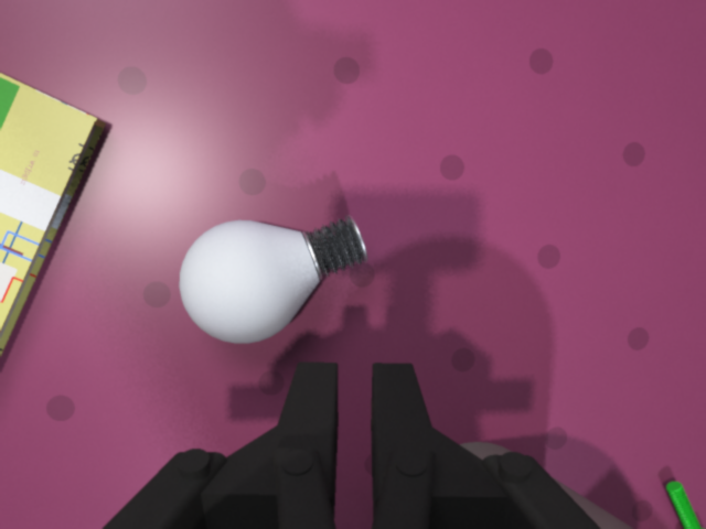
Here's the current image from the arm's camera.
(1) What's the extra depth of the point at (31,406) beyond the bulb at pixel (260,274) in centimetres? A rough figure will do.
Solution: 3
(2) What's the depth of the bolt at pixel (683,506) in this frame in centimetres? A rough figure will do.
Solution: 24
(3) What is the distance between the bolt at pixel (683,506) and the point at (31,406), measured point to point in centimetres? A rough figure will do.
Solution: 24
(4) how about the point at (585,190), is it farther than 46 cm from the camera
(yes/no)
Solution: no
(5) The point at (135,84) or the point at (492,391), which one's closer?
Solution: point at (135,84)
(6) The point at (558,117): more than 50 cm from the lens or not? (yes/no)
Solution: no
(7) is the point at (613,243) closer than 10 cm to the camera
(yes/no)
Solution: no
